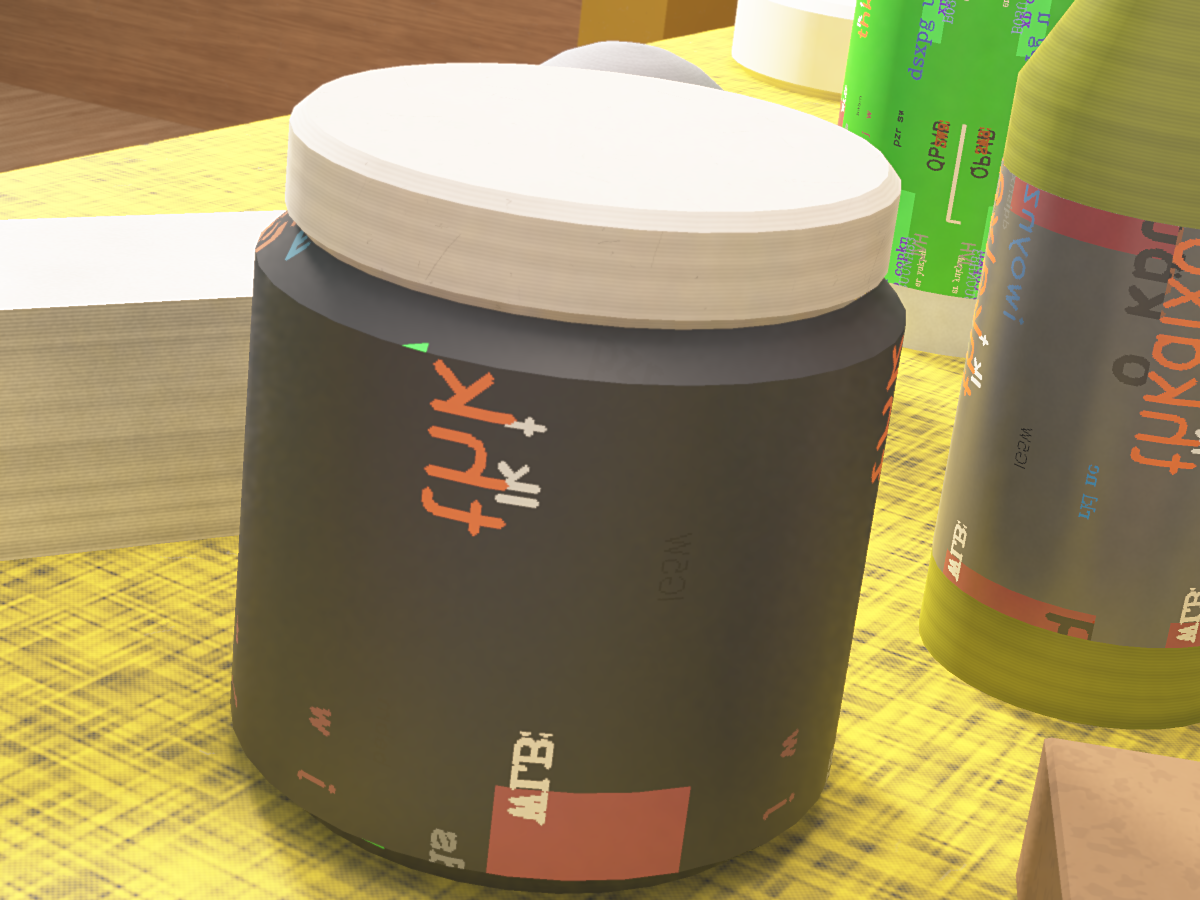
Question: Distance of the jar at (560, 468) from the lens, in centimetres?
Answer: 26.3 centimetres.

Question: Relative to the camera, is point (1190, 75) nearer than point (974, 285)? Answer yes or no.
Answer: Yes.

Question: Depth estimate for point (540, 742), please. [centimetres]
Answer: 27.7 centimetres.

